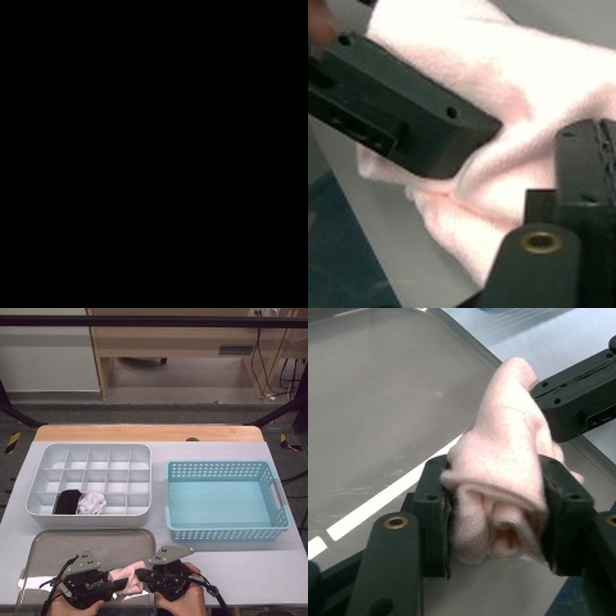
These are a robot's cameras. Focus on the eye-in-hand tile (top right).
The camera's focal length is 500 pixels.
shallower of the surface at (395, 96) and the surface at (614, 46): the surface at (395, 96)
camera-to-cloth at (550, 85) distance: 0.090 m
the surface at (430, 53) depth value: 0.111 m
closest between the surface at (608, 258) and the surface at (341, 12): the surface at (608, 258)
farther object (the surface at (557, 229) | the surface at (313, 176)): the surface at (313, 176)
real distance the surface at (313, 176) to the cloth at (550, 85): 0.101 m
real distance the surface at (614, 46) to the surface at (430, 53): 0.067 m
